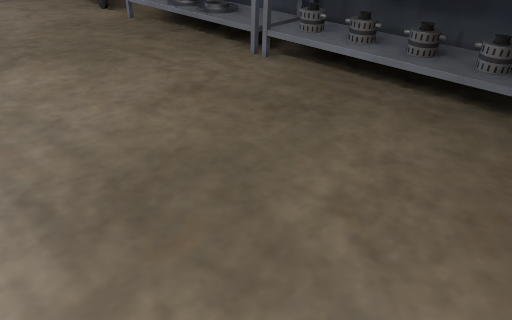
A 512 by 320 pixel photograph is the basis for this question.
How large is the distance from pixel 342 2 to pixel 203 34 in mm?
840

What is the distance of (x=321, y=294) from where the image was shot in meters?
0.74

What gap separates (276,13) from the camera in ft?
7.58

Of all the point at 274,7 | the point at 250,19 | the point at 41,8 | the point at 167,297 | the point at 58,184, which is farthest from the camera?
the point at 41,8

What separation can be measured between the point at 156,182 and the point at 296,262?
44.4 centimetres

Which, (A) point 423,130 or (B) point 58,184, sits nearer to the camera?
(B) point 58,184

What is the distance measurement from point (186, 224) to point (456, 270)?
1.907 ft

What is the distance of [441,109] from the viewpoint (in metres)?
1.51

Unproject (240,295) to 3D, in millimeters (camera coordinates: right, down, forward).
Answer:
(-29, 253, 737)

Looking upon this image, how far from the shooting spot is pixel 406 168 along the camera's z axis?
1139 mm

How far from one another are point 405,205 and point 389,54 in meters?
0.87

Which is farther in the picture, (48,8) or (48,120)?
(48,8)

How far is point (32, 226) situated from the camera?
0.89 meters

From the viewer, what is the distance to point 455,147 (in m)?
1.26

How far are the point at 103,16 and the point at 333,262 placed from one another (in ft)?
8.54

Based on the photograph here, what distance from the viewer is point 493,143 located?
128.7 cm

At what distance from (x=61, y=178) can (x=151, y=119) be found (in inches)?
15.91

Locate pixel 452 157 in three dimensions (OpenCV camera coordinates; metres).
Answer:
(0.597, -0.008, 1.201)

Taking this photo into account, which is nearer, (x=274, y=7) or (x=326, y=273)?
(x=326, y=273)

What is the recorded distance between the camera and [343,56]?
2086 millimetres

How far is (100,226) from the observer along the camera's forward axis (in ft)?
2.92

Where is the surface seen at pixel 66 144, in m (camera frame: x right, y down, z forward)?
(-0.578, -0.047, 1.206)

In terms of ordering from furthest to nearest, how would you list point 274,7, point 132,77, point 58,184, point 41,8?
point 41,8
point 274,7
point 132,77
point 58,184
